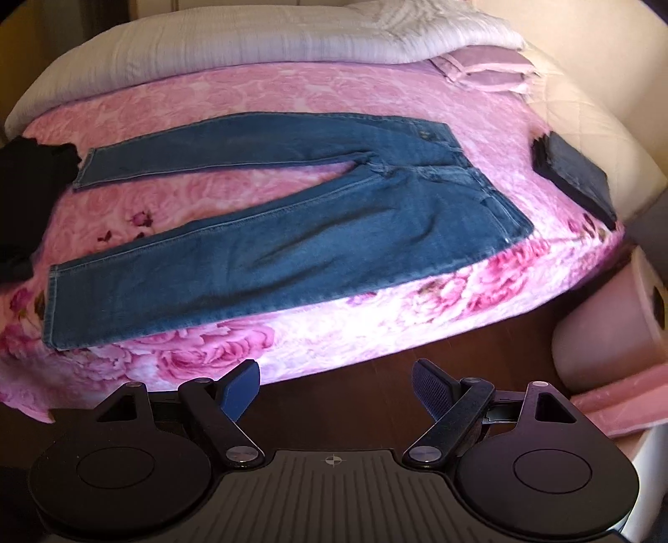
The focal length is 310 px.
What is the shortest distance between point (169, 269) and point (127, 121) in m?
0.518

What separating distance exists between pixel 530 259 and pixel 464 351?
20.34 inches

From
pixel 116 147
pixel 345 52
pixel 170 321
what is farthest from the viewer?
pixel 345 52

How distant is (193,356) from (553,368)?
1301 mm

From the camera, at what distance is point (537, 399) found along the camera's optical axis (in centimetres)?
7.2

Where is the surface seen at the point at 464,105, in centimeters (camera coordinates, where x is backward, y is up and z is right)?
(-83.5, 62.6, 45.7)

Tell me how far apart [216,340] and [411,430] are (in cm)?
69.8

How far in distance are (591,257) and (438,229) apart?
2.159 ft

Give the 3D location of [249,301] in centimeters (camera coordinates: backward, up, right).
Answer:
(-41.4, -1.3, -10.5)

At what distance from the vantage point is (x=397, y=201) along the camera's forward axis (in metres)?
0.531

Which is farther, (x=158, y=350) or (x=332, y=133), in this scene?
(x=332, y=133)

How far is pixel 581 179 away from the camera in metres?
0.662

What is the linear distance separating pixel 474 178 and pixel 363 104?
365 millimetres

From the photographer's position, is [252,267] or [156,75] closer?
[252,267]

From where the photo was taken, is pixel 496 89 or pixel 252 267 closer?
pixel 252 267

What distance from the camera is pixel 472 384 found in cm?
8.8

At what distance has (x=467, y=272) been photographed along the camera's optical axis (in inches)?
20.91

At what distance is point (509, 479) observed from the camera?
4.4 cm

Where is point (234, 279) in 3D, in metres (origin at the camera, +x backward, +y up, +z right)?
(-0.428, 0.018, -0.131)

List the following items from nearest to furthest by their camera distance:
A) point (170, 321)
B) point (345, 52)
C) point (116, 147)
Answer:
point (170, 321)
point (116, 147)
point (345, 52)

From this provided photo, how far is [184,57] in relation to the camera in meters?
0.656

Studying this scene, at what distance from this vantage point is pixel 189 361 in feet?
1.603

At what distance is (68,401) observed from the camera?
475 mm
